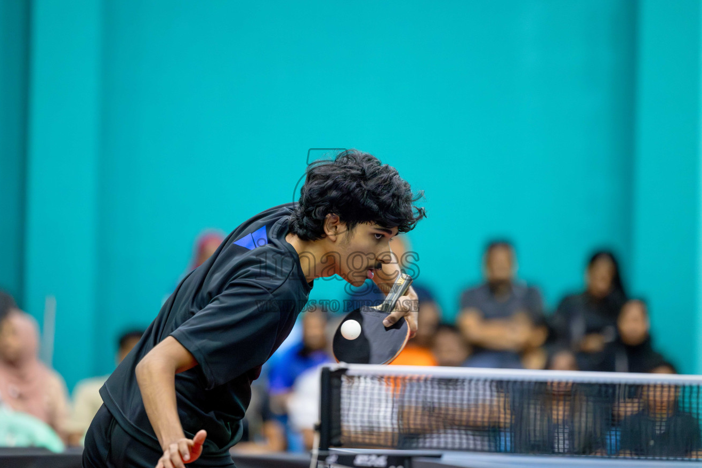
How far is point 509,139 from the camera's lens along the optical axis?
53.2 ft

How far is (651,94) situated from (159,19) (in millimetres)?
4799

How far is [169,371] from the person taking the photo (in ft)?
14.3

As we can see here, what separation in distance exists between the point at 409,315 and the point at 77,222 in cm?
967

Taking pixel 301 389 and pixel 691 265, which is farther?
pixel 691 265

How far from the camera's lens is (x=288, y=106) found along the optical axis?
52.7 ft

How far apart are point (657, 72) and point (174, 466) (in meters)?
12.2

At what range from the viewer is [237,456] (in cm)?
806

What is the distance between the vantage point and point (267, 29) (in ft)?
52.6

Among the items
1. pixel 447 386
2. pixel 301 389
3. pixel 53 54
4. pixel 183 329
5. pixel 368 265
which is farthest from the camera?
pixel 53 54

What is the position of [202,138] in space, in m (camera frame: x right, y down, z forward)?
(-1.44, -0.93, 15.88)

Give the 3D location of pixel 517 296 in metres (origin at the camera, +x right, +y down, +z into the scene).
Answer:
(1.38, 0.52, 13.62)

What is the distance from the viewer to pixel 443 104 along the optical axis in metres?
16.2

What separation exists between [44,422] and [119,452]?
22.6 ft

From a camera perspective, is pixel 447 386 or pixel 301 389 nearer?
pixel 447 386

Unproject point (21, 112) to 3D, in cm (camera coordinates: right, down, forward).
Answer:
(-314, -116, 1556)

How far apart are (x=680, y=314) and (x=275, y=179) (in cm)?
410

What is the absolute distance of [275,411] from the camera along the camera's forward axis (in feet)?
39.8

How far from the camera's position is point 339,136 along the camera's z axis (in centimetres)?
1600

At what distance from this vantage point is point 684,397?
635cm

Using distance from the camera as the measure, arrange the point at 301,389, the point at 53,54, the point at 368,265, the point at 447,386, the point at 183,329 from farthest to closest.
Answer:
1. the point at 53,54
2. the point at 301,389
3. the point at 447,386
4. the point at 368,265
5. the point at 183,329

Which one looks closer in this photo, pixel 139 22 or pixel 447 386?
pixel 447 386

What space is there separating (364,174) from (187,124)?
10.9 meters
